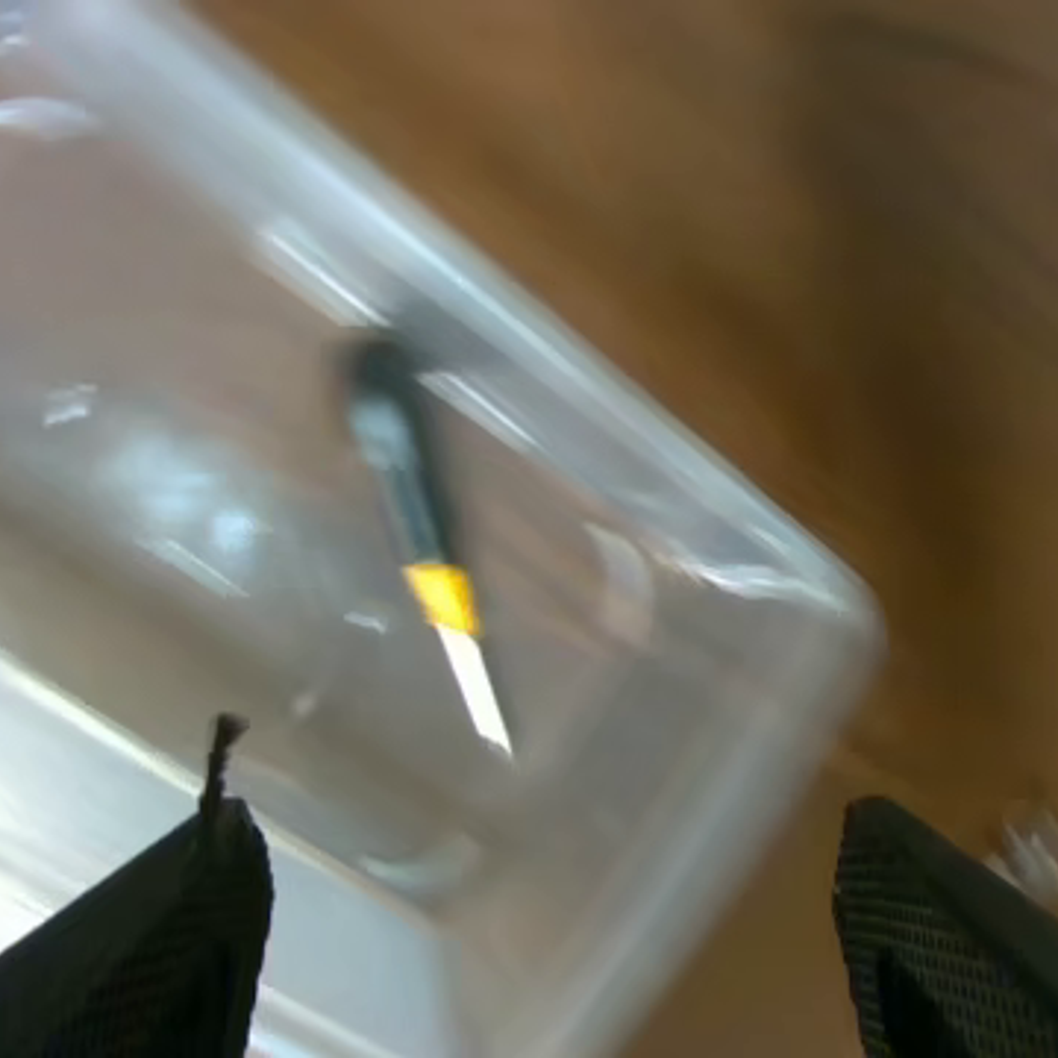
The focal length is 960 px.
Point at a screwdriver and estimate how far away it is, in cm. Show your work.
Pixel: (389, 401)
Opposite edges: (371, 336), (461, 698)
Apparent size = √((461 - 371)² + (698 - 336)²) = 373 px
Physical size ≈ 13.1 cm
Distance from the camera = focal length × physical size / apparent size = 960 × 13.1 / 373 = 33.7 cm
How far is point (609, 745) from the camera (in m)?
0.354
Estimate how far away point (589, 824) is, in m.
0.354
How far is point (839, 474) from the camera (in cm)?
36.9
